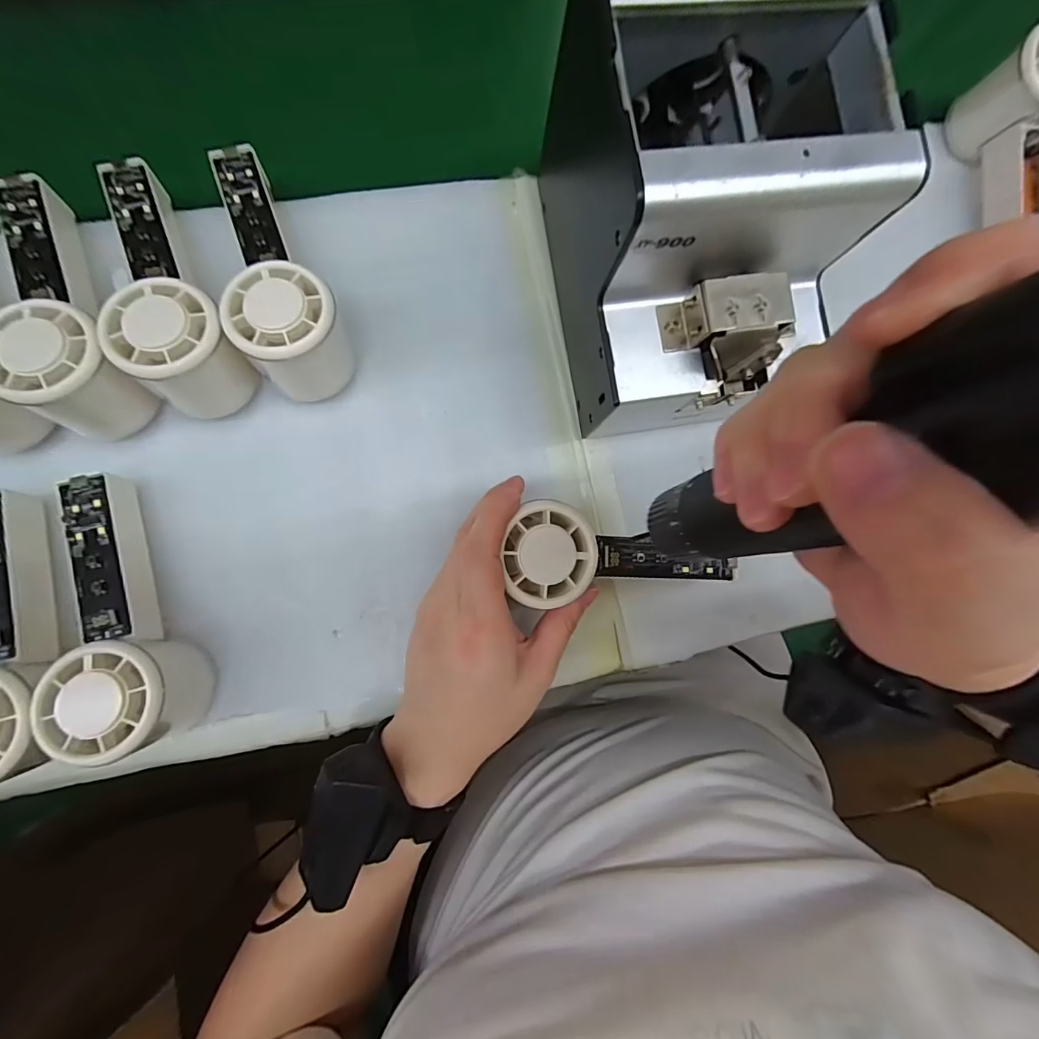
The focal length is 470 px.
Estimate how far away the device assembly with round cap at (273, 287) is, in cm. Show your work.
Edge pixels: (208, 152), (339, 394)
Actual span: about 15.8 cm
Apparent span = sqrt((339 - 208)^2 + (394 - 152)^2) = 275 px
Distance from the camera = focal length * actual span / apparent span = 470 * 15.8 / 275 = 27.0 cm
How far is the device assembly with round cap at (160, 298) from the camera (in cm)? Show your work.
Edge pixels: (97, 164), (226, 418)
Actual span: about 16.8 cm
Apparent span = sqrt((226 - 97)^2 + (418 - 164)^2) = 285 px
Distance from the camera = focal length * actual span / apparent span = 470 * 16.8 / 285 = 27.7 cm
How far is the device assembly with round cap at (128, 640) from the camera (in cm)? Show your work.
Edge pixels: (126, 480), (91, 766)
Actual span: about 16.0 cm
Apparent span = sqrt((126 - 91)^2 + (766 - 480)^2) = 288 px
Distance from the camera = focal length * actual span / apparent span = 470 * 16.0 / 288 = 26.1 cm
